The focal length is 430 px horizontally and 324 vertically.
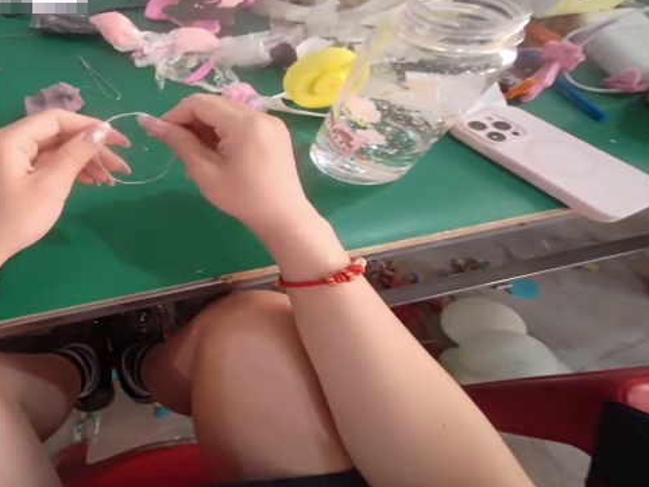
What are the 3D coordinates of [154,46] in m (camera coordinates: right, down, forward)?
(-0.163, -0.270, 0.389)

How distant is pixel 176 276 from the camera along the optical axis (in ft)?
1.027

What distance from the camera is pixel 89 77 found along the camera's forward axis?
0.373 metres

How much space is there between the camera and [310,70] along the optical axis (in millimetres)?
368

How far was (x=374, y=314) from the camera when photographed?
27.7 cm

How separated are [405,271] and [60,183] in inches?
43.81

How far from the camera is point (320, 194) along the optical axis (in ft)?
1.296

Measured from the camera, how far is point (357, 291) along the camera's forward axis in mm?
273

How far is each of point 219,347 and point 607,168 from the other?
0.361 m

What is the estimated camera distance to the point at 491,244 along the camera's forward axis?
1.407 m

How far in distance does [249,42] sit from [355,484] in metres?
0.474

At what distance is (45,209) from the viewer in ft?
0.622

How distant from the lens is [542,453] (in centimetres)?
110.6

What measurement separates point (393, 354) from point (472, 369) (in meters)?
0.760

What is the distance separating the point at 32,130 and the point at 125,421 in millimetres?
912

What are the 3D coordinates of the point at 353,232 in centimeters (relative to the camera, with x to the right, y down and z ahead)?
(2.1, -1.4, 40.1)

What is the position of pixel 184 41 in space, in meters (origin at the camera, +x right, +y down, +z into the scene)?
(-0.140, -0.292, 0.420)
